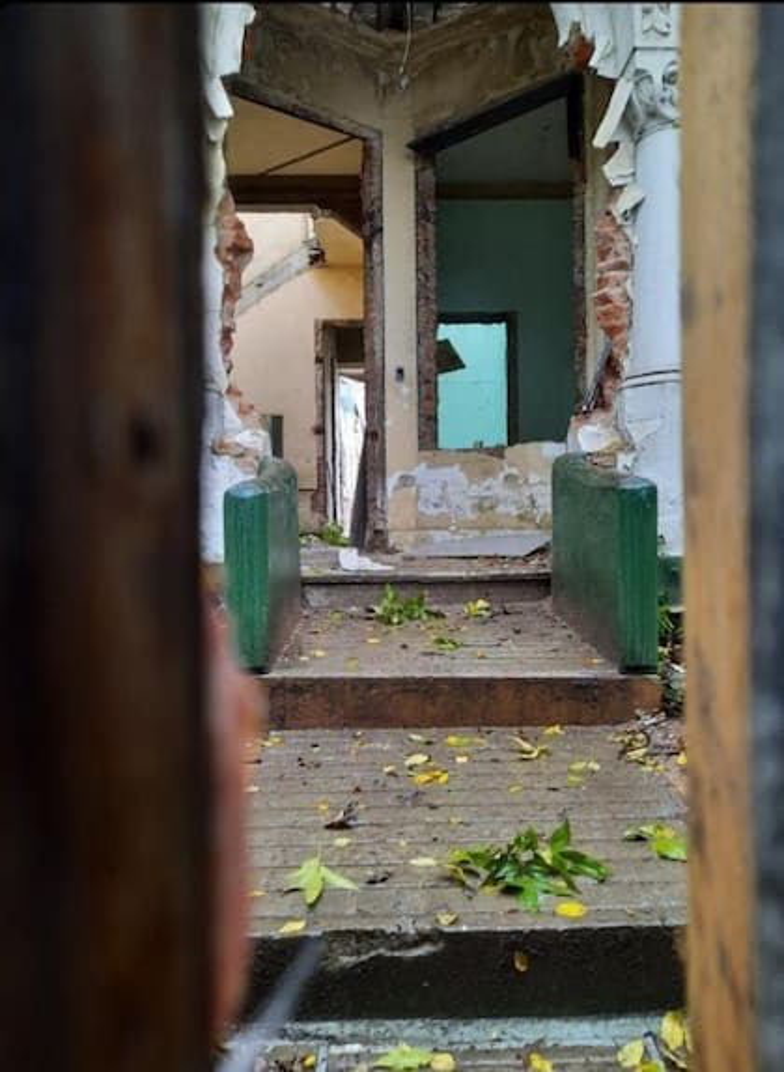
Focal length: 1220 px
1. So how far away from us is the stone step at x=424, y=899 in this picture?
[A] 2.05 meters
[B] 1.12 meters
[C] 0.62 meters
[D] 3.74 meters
D
